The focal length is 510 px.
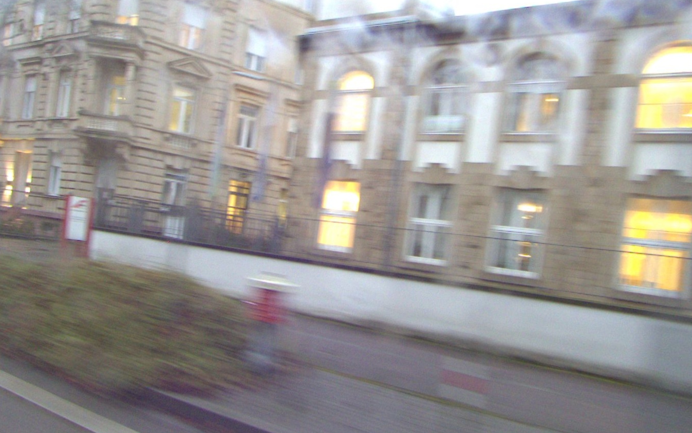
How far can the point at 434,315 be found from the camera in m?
8.41

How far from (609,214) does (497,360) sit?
22.8 ft

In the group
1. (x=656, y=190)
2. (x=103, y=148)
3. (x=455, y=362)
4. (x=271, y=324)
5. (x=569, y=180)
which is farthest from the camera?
(x=103, y=148)

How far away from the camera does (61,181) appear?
76.1ft

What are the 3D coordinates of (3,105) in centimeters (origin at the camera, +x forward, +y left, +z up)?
(2624, 1821, 570)

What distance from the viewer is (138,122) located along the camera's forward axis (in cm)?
2299

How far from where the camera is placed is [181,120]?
24621 mm

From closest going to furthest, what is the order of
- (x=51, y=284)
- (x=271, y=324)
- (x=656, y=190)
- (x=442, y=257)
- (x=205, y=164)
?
1. (x=271, y=324)
2. (x=51, y=284)
3. (x=656, y=190)
4. (x=442, y=257)
5. (x=205, y=164)

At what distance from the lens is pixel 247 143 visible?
3004cm

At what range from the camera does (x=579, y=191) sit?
13173mm

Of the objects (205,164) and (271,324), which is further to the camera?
(205,164)

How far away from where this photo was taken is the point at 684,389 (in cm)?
327

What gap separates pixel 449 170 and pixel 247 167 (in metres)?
13.8

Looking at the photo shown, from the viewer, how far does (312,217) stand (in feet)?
55.2

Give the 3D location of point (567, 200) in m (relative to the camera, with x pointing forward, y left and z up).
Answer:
(13.38, -5.61, 0.38)

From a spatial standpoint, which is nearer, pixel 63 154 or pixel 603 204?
pixel 603 204

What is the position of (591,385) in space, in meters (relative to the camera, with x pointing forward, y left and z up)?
(6.98, -3.32, -2.21)

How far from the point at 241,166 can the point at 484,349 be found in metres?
19.9

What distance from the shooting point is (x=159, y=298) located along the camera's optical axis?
18.1ft

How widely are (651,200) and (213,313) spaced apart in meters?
11.9

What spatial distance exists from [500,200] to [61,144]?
20.1 metres

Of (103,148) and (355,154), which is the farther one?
(103,148)

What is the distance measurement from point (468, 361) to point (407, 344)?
3.23ft
